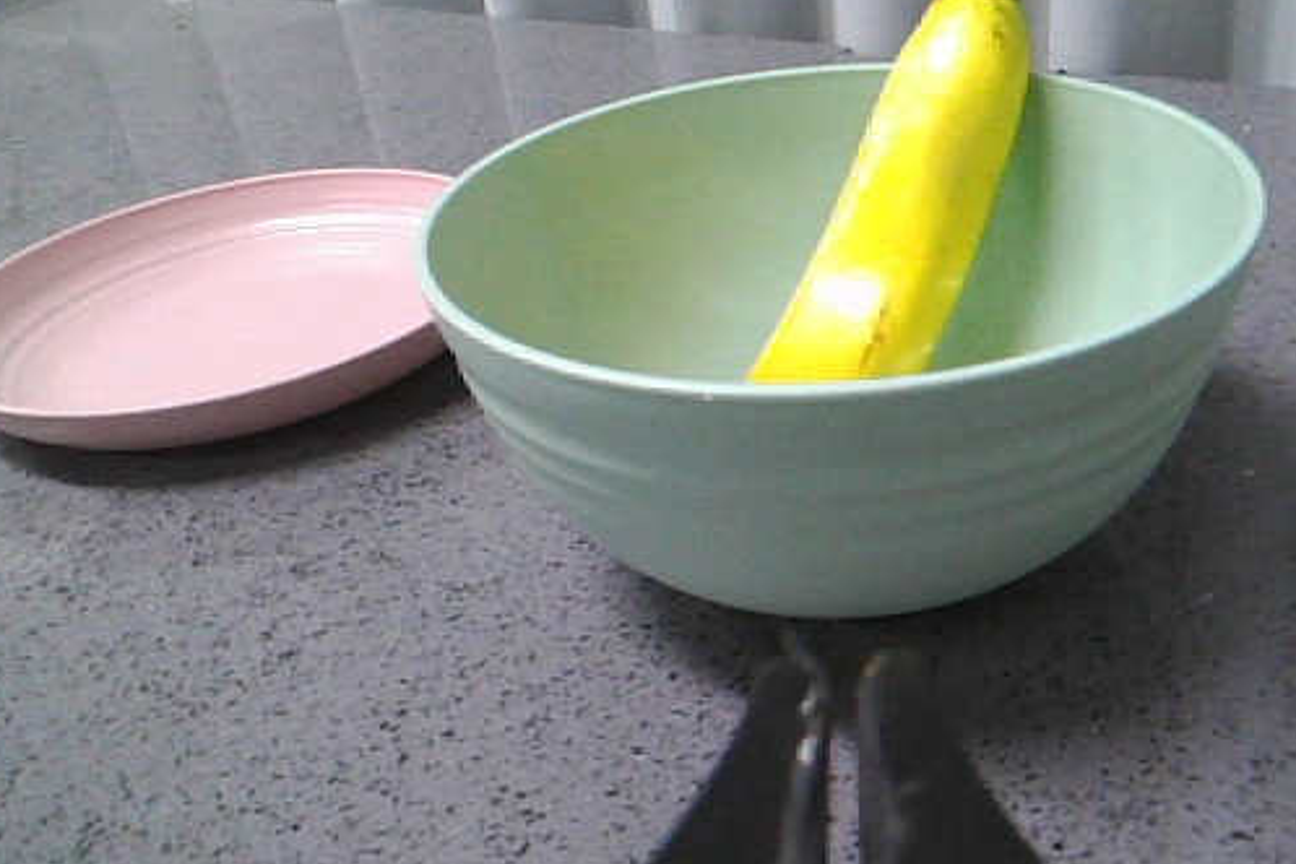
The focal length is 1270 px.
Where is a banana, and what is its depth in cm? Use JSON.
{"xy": [865, 316], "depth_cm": 33.3}
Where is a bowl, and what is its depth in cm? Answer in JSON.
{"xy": [612, 264], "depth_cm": 37.3}
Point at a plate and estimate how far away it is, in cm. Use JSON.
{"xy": [240, 308], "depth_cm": 48.6}
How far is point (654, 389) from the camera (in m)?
0.23
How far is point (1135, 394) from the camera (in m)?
0.24
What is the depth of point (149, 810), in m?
0.28
